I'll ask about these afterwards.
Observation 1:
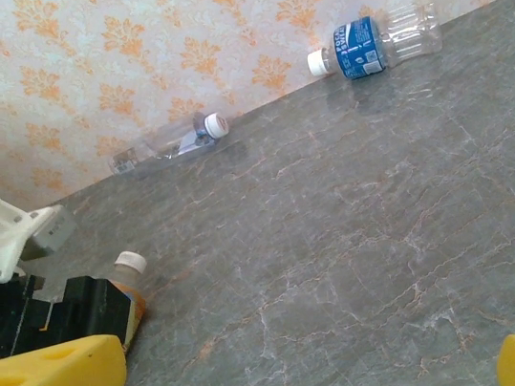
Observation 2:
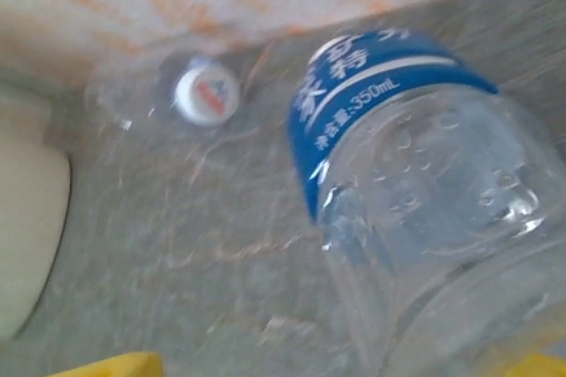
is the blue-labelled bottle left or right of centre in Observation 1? right
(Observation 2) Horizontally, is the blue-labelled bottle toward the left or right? right
